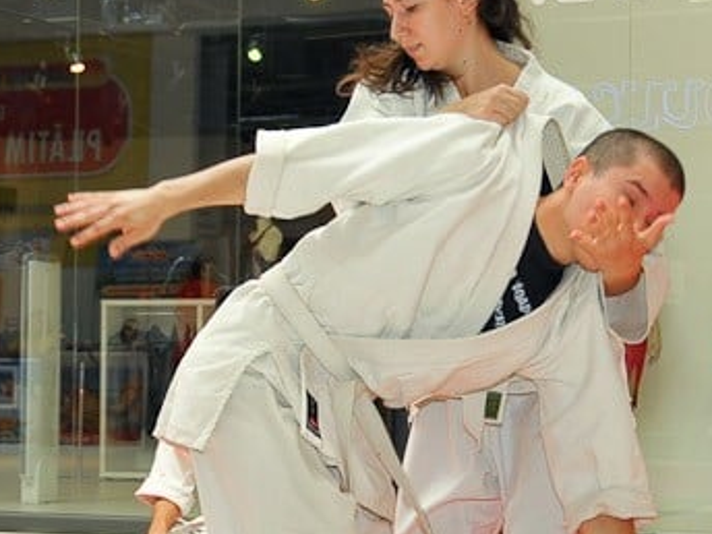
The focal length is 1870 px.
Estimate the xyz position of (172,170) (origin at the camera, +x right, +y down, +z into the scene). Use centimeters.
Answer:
(-88, -46, 906)

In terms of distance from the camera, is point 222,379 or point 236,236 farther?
point 236,236

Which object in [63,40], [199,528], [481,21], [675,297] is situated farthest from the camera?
[63,40]

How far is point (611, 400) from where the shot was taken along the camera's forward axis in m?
2.67

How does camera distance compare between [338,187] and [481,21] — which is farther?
[481,21]

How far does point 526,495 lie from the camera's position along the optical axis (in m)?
2.88

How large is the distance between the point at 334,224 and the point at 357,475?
1.15ft

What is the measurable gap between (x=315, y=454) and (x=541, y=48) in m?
5.75

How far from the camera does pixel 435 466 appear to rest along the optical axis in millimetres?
3065

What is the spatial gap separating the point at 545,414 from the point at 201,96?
6462 mm

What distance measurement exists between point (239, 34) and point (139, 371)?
170 centimetres

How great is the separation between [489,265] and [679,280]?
5413mm

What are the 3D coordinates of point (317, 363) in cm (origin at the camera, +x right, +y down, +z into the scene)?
(-5, 13, 257)

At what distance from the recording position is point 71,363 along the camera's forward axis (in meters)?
9.23

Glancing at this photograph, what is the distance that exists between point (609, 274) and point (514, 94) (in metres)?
0.30

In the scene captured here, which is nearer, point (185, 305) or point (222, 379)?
point (222, 379)

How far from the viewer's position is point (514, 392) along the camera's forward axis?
292 cm

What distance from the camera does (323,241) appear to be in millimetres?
2618

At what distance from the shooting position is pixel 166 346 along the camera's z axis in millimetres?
9047

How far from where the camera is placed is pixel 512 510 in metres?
2.89

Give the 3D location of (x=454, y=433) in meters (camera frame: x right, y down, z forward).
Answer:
(0.16, 0.27, 3.04)

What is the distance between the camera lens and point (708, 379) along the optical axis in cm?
783

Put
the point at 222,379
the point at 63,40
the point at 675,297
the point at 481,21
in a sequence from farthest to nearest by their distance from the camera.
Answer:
1. the point at 63,40
2. the point at 675,297
3. the point at 481,21
4. the point at 222,379
